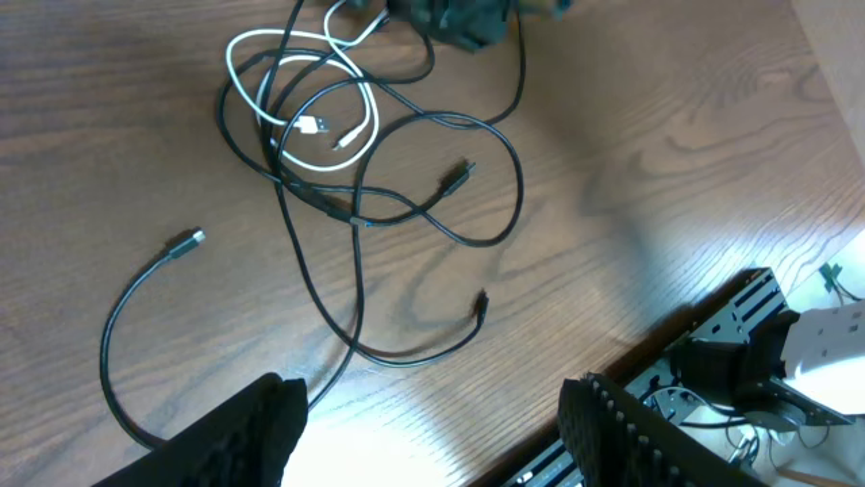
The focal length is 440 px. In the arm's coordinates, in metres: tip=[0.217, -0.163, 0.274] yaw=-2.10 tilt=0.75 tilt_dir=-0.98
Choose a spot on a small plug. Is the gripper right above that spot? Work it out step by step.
Small plug: at (187, 241)
Going straight down, the gripper lands at: (299, 349)
Gap right in the picture ≈ -0.088 m
Gap up in the picture ≈ 0.079 m
Picture right, in the arm's axes = (cos(yaw), sin(yaw)) = (cos(-2.10), sin(-2.10)) = (-0.505, -0.863)
Picture up, in the arm's axes = (-sin(yaw), cos(yaw)) = (0.863, -0.505)
Move = gap right · picture right + gap up · picture up = -0.088 · (-0.505, -0.863) + 0.079 · (0.863, -0.505) = (0.113, 0.036) m
Goal = tip + move = (0.217, -0.163) + (0.113, 0.036) = (0.330, -0.127) m
Distance to move = √(0.113² + 0.036²) = 0.119 m
Lined up (within 0.02 m)? 0.119 ≥ 0.02, so no
